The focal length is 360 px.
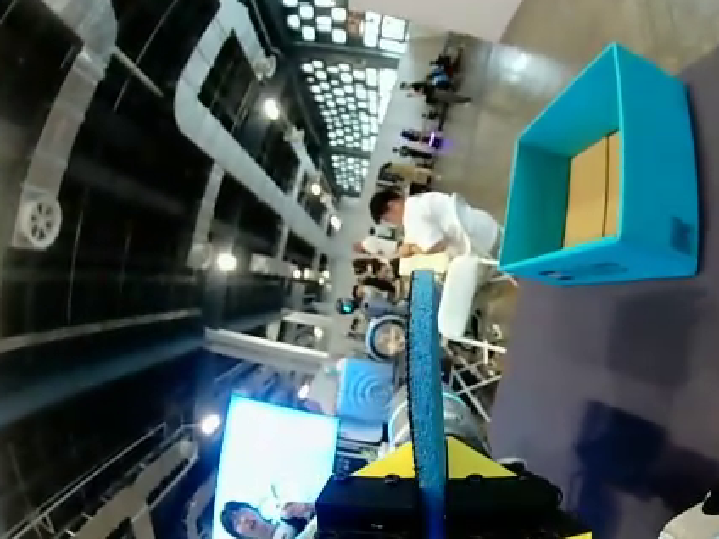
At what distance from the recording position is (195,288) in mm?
6106

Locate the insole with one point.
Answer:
[421,368]

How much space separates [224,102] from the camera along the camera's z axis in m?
5.478

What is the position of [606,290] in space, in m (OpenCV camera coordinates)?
(0.394, 0.026, 0.476)

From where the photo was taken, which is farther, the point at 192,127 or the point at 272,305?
the point at 272,305

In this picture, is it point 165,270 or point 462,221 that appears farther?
point 165,270

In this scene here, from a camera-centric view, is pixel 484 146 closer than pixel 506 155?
No

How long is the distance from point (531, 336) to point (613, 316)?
0.288 metres

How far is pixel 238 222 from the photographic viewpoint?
6882 millimetres

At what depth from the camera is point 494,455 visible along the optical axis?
76.5 centimetres

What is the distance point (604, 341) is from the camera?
0.452 meters

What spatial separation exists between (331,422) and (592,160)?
1.748m

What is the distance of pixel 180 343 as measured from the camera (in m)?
5.782

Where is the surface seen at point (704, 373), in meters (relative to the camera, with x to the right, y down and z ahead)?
(0.368, 0.106, 0.238)

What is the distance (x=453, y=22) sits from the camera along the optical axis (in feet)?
15.631

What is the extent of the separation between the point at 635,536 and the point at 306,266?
7.725 metres

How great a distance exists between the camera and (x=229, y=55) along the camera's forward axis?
500.7 cm

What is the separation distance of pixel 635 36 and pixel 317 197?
7071mm
